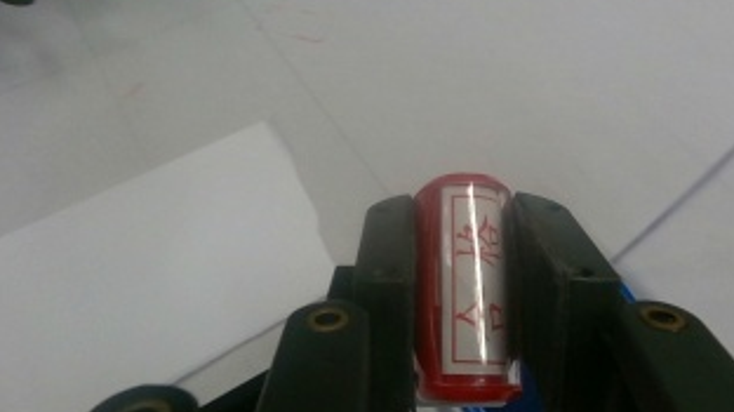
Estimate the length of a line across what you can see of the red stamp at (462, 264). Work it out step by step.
Physical size: about 4.1 cm
Edge pixels: (459, 174), (468, 403)
Apparent size = sqrt((468 - 459)^2 + (403 - 174)^2) = 229 px
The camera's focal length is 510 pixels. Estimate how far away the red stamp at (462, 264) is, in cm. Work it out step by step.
Depth = focal length * physical size / apparent size = 510 * 4.1 / 229 = 9.1 cm
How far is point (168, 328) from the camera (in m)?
0.213
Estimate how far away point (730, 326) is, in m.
0.215
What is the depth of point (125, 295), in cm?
22.0
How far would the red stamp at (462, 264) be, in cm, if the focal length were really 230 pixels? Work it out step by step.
Depth = focal length * physical size / apparent size = 230 * 4.1 / 229 = 4.1 cm
